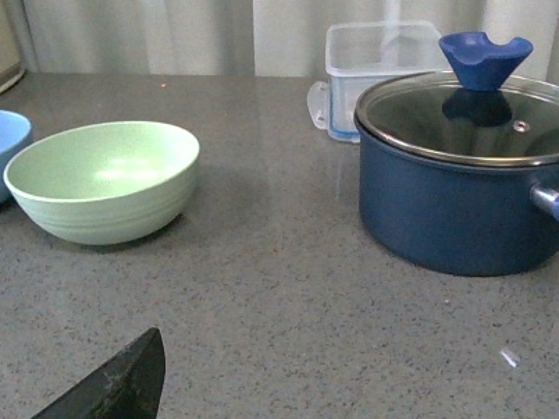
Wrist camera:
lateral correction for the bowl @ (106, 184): left
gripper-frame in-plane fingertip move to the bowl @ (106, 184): left: 0.20 metres and down: 0.14 metres
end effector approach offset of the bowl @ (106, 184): 0.34 metres
